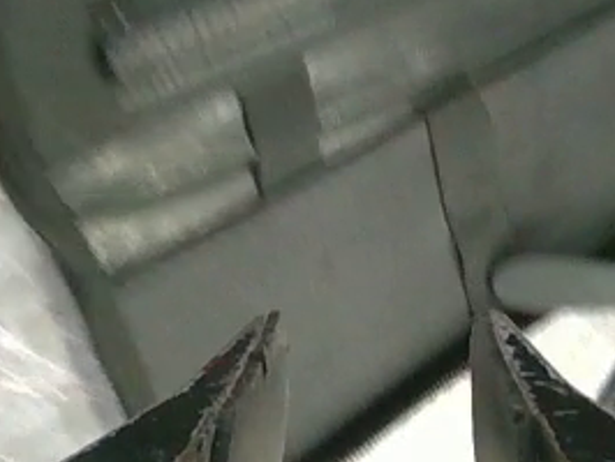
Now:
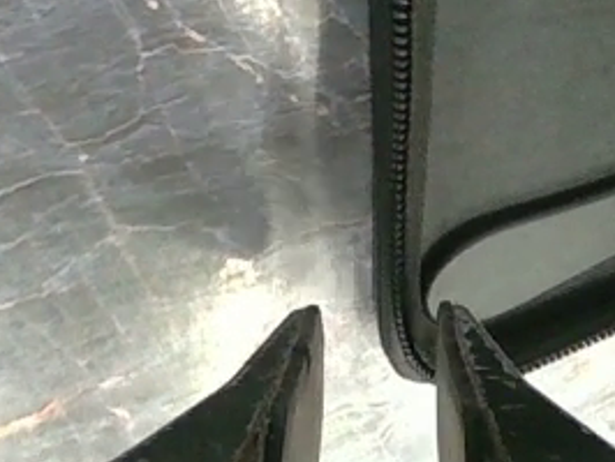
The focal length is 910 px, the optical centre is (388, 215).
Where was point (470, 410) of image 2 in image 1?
on the gripper
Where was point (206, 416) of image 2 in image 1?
on the gripper
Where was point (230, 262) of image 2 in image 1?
out of view
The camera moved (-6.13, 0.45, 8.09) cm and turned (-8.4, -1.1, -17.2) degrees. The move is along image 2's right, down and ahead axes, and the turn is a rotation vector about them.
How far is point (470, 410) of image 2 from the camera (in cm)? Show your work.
Same point in image 1: it moves with the camera, so can't triangulate
Depth by eye ≈ 10.0 cm
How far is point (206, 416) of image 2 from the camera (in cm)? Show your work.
Same point in image 1: it moves with the camera, so can't triangulate
Depth by eye ≈ 9.8 cm
